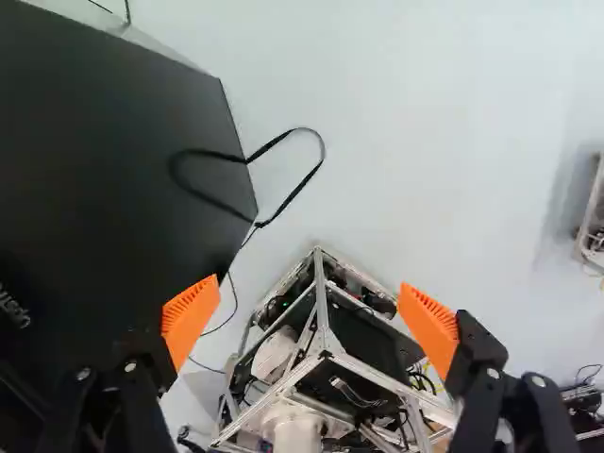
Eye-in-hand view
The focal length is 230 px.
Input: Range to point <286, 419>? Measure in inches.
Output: I'd estimate 21 inches.
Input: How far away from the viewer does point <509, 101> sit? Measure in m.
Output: Roughly 0.74 metres.
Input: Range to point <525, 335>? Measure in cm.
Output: It's about 119 centimetres away.
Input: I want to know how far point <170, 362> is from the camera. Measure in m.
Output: 0.12 metres from the camera.
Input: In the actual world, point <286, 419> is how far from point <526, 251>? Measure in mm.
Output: It's about 1156 millimetres.
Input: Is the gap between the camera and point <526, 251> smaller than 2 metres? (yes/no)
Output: yes
